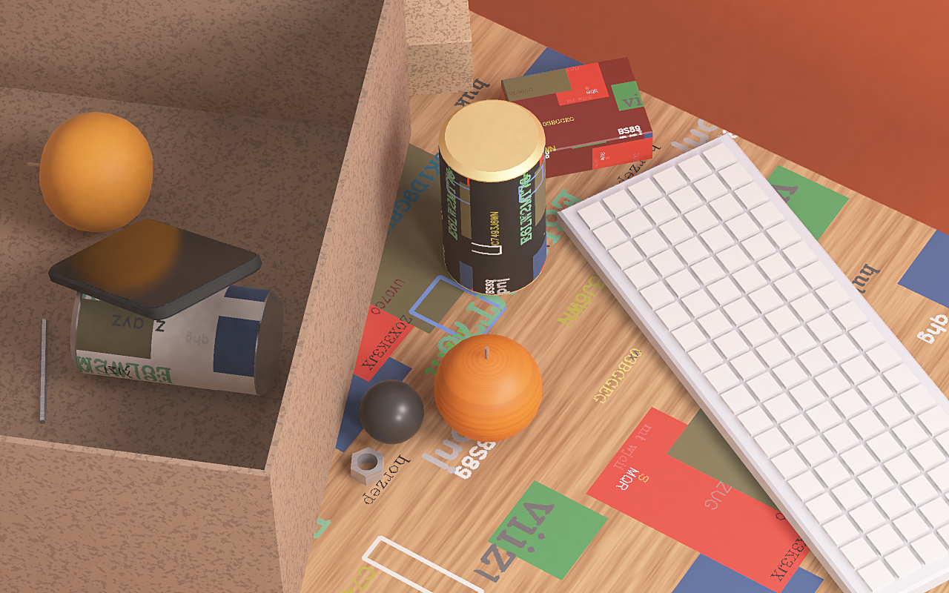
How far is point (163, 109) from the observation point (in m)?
2.471

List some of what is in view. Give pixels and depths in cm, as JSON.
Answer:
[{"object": "box", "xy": [586, 115], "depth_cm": 242.7}]

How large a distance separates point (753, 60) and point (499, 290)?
1.794ft

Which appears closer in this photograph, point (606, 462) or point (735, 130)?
point (606, 462)

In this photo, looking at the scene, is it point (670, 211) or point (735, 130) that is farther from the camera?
point (735, 130)

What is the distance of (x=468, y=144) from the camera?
2.291 m

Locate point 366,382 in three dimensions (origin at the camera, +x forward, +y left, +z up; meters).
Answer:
(2.333, 0.068, -0.054)

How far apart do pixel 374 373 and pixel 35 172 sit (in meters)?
0.280

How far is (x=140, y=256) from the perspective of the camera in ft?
7.473

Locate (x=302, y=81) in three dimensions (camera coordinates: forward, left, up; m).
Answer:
(2.428, 0.112, 0.140)

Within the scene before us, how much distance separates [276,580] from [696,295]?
0.355 m

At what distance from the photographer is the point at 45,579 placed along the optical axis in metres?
2.210

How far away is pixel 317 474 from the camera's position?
2.248 meters

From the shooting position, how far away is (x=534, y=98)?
7.994ft

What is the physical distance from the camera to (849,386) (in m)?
2.303

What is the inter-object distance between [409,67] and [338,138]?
0.066 m

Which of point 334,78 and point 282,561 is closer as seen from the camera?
point 282,561

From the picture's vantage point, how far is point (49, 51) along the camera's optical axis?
2.448 metres
